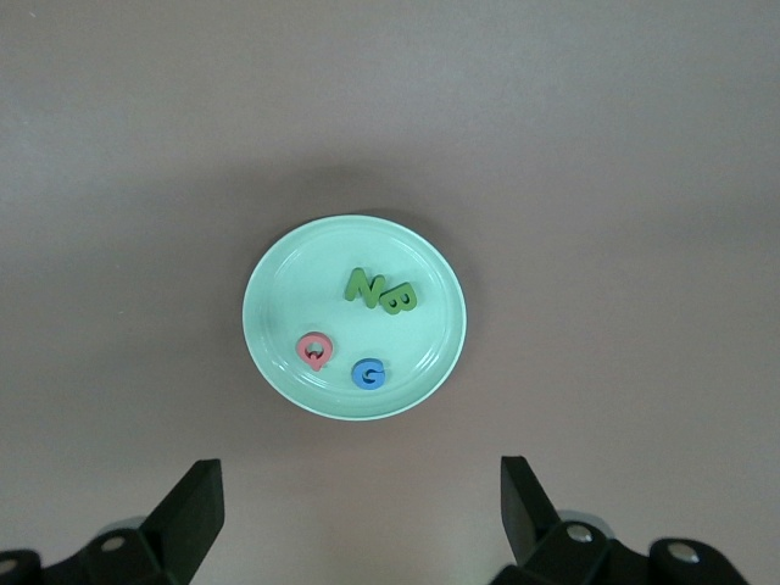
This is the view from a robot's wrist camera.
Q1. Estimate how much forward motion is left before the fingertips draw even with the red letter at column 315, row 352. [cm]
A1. 28.5 cm

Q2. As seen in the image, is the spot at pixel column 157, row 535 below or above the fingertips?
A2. below

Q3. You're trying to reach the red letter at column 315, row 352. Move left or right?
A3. left

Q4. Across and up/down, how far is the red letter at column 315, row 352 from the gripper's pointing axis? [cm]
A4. left by 6.1 cm / down by 2.9 cm

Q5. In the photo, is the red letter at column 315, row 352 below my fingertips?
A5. no

